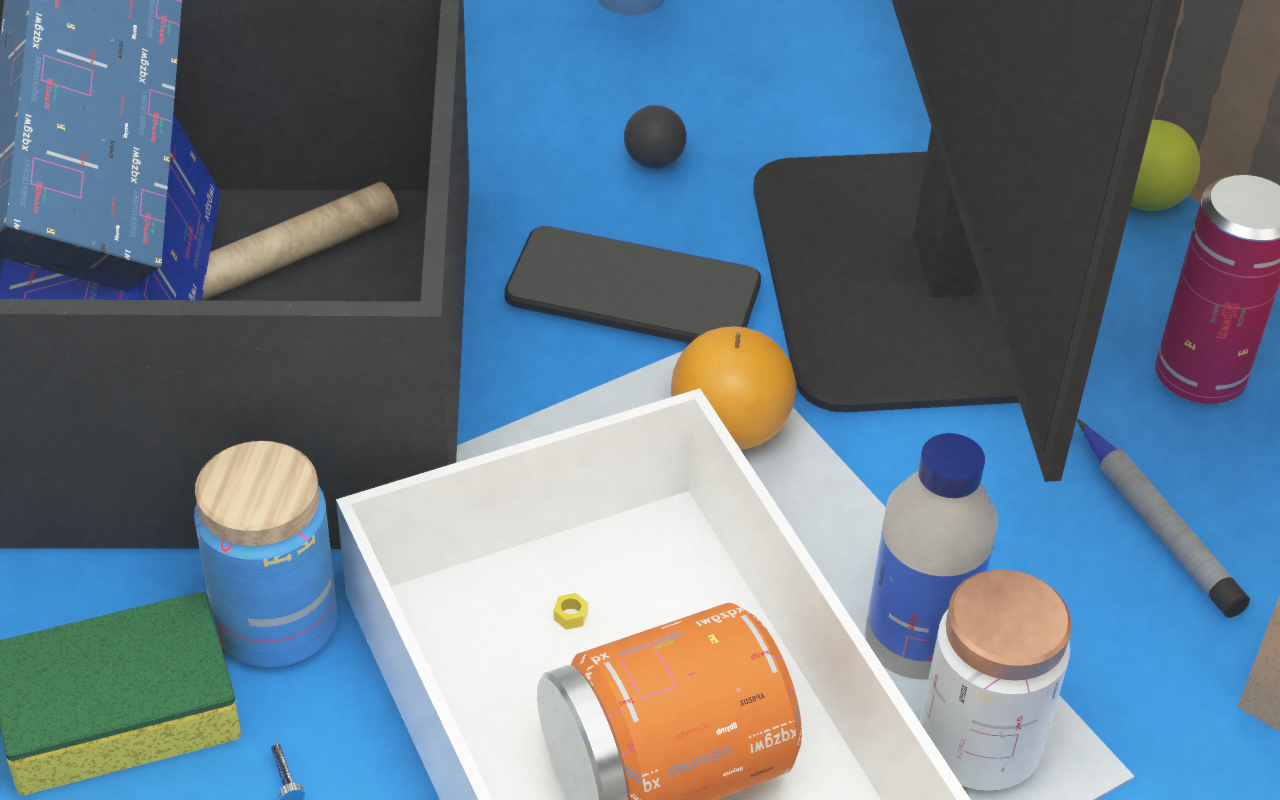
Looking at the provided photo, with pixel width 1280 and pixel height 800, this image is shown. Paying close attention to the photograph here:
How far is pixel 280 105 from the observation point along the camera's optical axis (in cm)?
130.1

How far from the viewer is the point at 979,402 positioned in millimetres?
1239

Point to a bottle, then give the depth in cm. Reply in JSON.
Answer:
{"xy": [928, 552], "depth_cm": 103.3}

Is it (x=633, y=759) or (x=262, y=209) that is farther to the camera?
(x=262, y=209)

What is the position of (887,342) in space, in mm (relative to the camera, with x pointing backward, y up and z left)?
(-1262, 33, -144)

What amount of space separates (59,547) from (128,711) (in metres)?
0.146

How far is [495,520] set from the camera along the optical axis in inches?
44.44

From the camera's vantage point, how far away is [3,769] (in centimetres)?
104.9

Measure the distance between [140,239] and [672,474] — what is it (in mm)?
305

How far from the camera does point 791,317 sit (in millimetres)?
1275

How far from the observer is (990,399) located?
4.061 feet

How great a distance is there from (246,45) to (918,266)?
420 mm

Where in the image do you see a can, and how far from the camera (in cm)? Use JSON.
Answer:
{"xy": [1223, 292], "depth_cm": 118.3}

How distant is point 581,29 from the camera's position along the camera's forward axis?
1484mm

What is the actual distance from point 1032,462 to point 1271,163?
0.934 feet

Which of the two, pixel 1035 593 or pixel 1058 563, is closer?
pixel 1035 593

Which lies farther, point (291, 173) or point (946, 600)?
point (291, 173)

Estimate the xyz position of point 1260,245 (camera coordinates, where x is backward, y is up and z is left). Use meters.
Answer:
(-1.156, 0.082, -0.331)

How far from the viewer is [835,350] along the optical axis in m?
1.256
